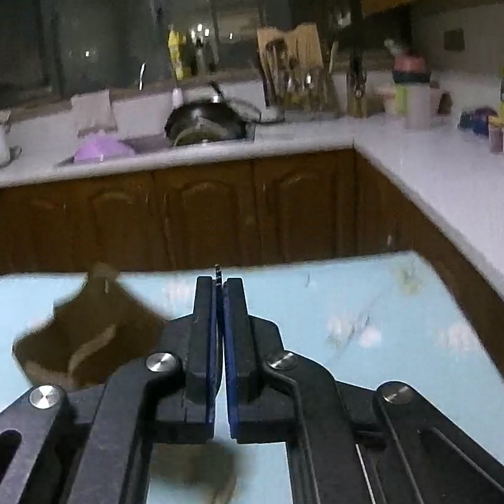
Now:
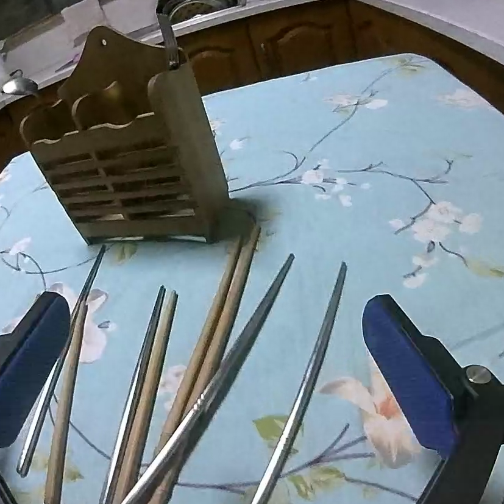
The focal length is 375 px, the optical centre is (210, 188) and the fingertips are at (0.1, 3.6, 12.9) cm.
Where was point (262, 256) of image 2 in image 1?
out of view
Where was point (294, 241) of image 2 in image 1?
[264, 500]
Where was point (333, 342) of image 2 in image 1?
out of view
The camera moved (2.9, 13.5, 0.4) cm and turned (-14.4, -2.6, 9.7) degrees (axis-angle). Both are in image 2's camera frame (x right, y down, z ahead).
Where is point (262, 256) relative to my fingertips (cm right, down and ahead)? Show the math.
Match in image 1: out of view, so can't triangulate
Depth ≈ 25.8 cm
Right of the camera = (x - centre x) · depth / focal length = (262 - 210) · 25.8 / 375 = 3.6 cm
Down from the camera = (y - centre y) · depth / focal length = (256 - 188) · 25.8 / 375 = 4.7 cm
Offset = (right, down, depth) - fingertips = (3.6, 4.7, 25.8) - (0.1, 3.6, 12.9) = (3.5, 1.1, 12.9) cm
If I closed now, would that point be between the fingertips? no
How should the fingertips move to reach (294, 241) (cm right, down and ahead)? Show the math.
Match in image 1: (264, 500)
Lens distortion: too large to triangulate
Depth ≈ 26.1 cm
Right of the camera ≈ 6.0 cm
Down from the camera ≈ 3.7 cm
Offset = (right, down, depth) - fingertips = (6.0, 3.7, 26.1) - (0.1, 3.6, 12.9) = (5.9, 0.1, 13.2) cm
If I closed now, would that point be between the fingertips? no
